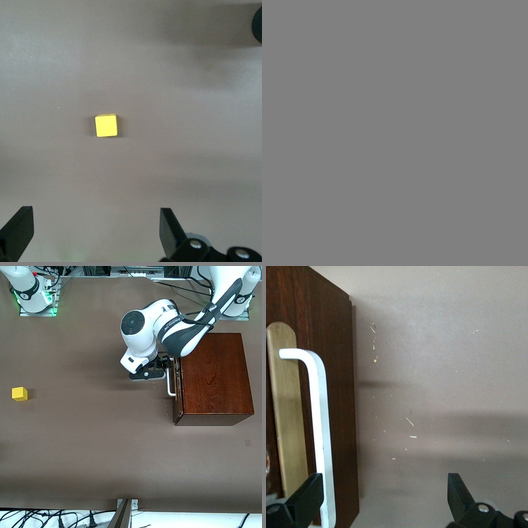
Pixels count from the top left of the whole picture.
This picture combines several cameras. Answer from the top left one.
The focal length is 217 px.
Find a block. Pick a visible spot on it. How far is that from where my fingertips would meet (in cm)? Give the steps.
Where the fingertips would meet: pixel (98, 213), depth ~ 16.4 cm
Block: pixel (106, 126), depth ~ 52.6 cm
Ahead = object depth - fingertip depth = 52.6 - 16.4 = 36.2 cm
Right of the fingertips ~ -0.5 cm
Down from the fingertips ~ -8.0 cm
Total distance = sqrt(ahead**2 + right**2 + down**2) = sqrt(36.2**2 + (-0.5)**2 + (-8.0)**2) = 37.1 cm
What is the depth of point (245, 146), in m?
0.57
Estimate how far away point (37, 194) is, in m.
0.62
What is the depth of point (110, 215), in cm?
62.4
